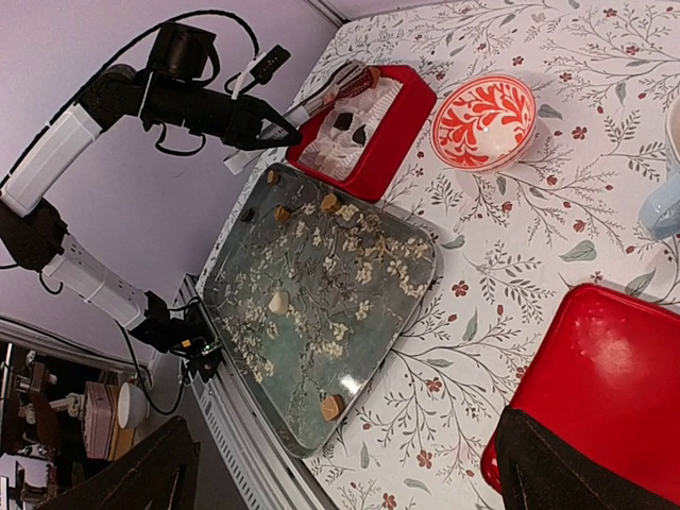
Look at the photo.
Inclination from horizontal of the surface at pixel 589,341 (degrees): 1°
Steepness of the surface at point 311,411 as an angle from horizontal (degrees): 1°
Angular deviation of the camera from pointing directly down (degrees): 49°
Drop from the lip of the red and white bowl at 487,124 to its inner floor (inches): 1.8 inches
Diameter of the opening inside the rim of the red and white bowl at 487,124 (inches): 4.3 inches
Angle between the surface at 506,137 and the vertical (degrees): 82°
